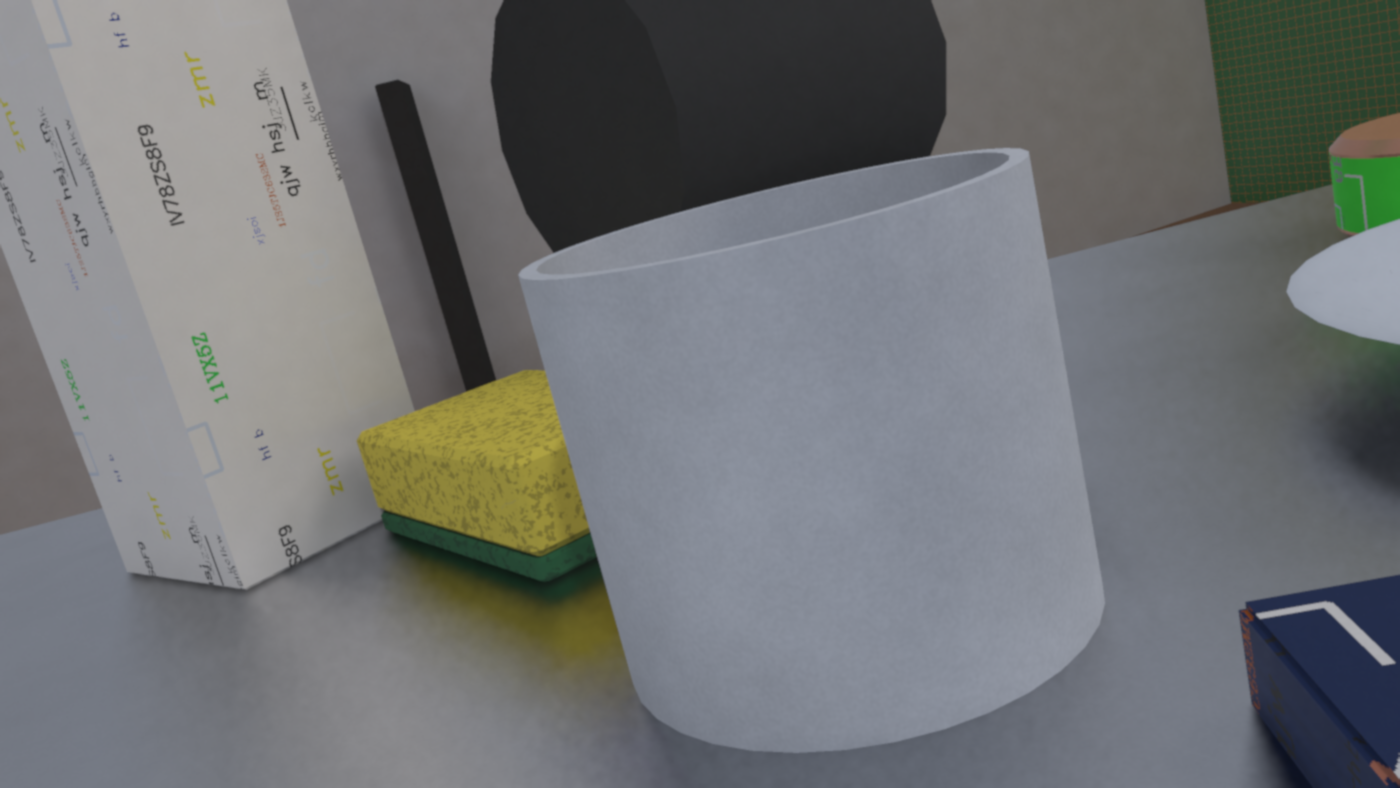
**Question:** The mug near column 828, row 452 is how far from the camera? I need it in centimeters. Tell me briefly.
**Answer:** Looks like 15.8 centimetres.

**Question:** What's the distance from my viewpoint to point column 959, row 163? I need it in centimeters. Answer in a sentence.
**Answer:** That's 20.7 centimetres.

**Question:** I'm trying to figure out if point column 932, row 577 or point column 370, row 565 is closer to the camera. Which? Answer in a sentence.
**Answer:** That's point column 932, row 577.

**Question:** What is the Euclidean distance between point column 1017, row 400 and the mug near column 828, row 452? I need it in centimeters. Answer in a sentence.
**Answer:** That's roughly 3.1 centimetres.

